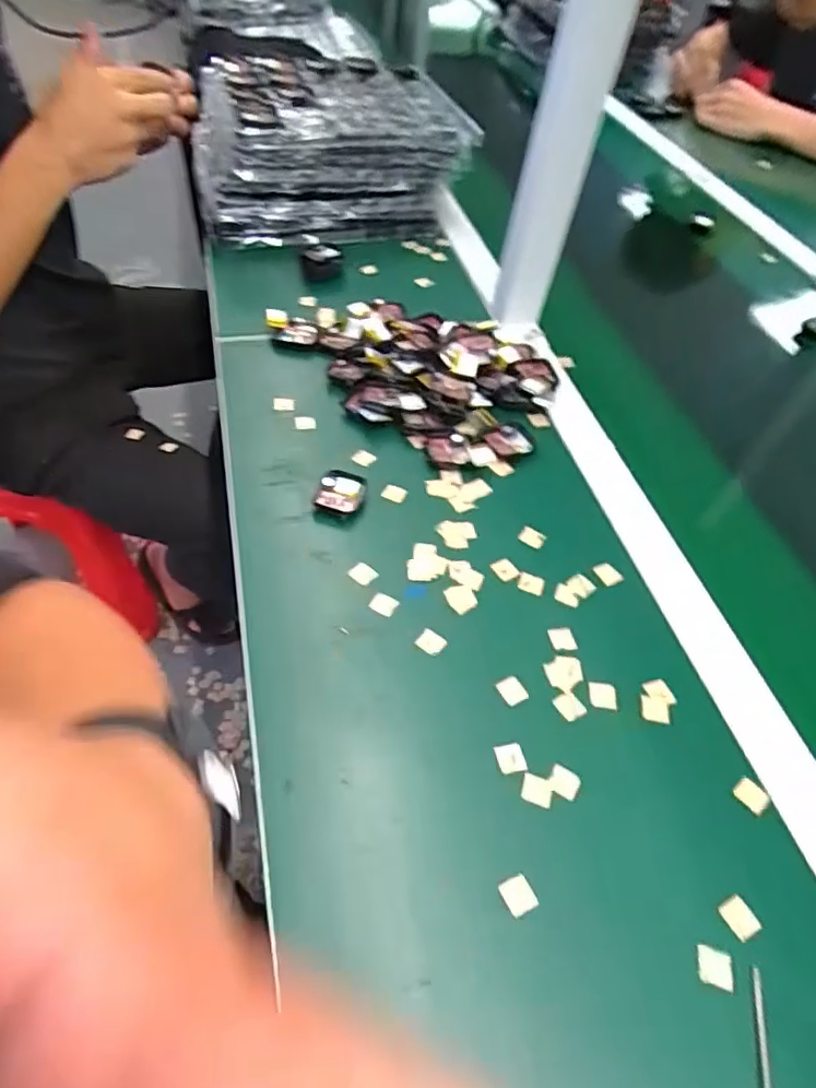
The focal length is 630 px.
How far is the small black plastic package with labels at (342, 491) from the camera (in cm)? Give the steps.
Opposite edges: (314, 493), (366, 493)
True span: about 4.2 cm
Span in pixels = 366 - 314 = 52 px
Depth = focal length * true span / span in pixels = 630 * 4.2 / 52 = 50.9 cm
